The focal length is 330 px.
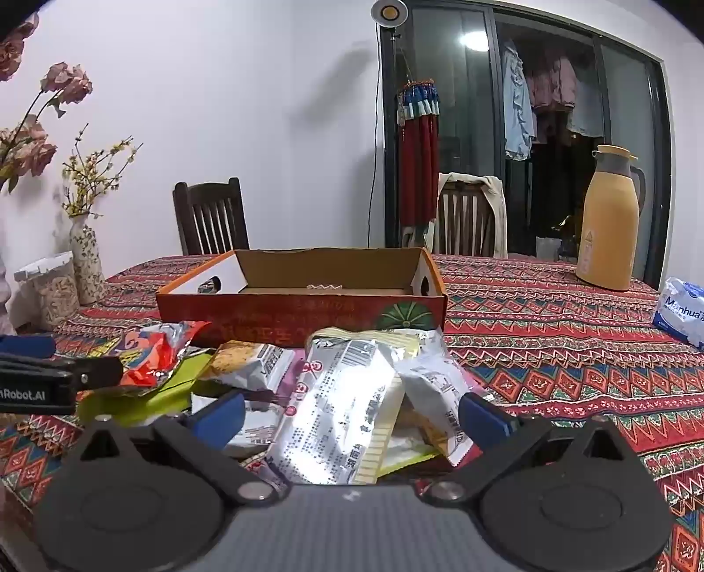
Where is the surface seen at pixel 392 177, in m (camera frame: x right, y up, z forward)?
(0.217, 0.773, 1.682)

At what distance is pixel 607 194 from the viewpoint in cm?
47.8

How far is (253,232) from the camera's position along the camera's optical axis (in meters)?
1.513

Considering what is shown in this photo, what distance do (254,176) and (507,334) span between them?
1.461 metres

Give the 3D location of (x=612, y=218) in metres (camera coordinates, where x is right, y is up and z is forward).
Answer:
(0.524, 0.200, 0.484)

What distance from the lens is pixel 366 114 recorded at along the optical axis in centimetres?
173.5

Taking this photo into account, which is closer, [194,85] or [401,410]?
[401,410]

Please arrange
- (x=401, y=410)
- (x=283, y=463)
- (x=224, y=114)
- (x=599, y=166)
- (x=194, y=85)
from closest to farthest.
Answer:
(x=283, y=463) → (x=401, y=410) → (x=599, y=166) → (x=194, y=85) → (x=224, y=114)

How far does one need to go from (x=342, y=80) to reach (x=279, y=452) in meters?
2.138

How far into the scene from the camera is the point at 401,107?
54.23 inches

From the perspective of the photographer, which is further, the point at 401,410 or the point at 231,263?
the point at 231,263

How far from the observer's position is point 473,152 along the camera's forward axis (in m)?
1.832

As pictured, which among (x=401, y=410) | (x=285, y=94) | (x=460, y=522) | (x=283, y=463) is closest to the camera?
(x=460, y=522)

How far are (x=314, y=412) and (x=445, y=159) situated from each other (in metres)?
2.090

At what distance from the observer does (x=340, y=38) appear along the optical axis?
1.514 m

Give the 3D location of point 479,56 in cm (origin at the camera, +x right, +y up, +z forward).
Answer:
(84.6, 174.4, 154.1)

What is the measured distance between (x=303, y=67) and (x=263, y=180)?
2.921 ft

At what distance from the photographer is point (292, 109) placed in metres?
1.735

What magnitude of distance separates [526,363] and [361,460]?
22.3cm

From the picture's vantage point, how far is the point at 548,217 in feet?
10.379

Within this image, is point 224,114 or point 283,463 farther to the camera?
point 224,114

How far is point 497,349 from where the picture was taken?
34.1cm

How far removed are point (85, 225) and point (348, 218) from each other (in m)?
1.663
